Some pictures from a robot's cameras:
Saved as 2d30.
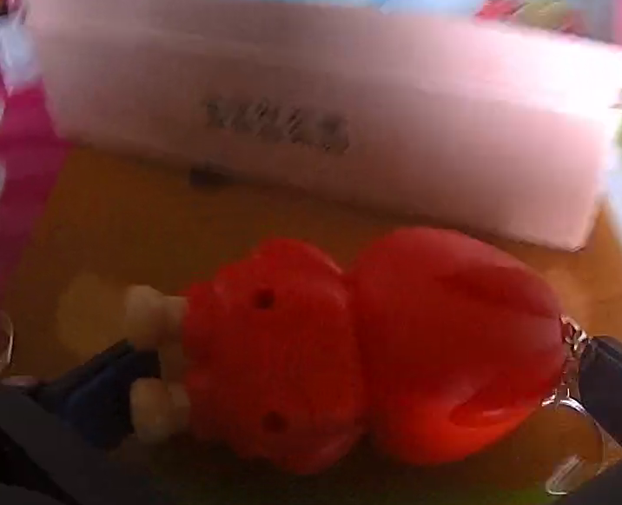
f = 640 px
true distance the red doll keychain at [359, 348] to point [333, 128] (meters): 0.096
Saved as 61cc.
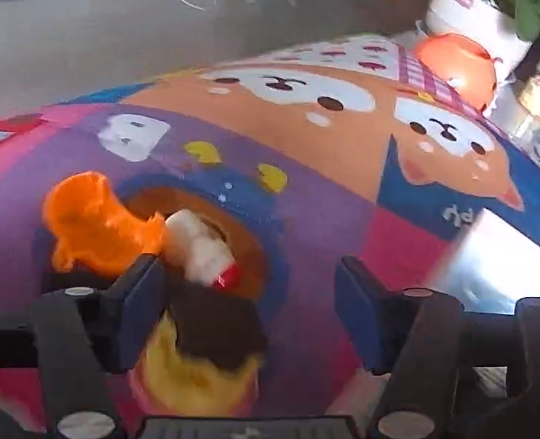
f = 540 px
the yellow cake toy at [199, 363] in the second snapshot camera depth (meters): 0.188
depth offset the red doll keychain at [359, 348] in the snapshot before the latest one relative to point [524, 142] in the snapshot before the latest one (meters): -0.060
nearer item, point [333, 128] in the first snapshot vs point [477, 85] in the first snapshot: point [477, 85] in the first snapshot
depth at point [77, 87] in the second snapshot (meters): 1.267
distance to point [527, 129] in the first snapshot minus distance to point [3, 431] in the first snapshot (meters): 0.088
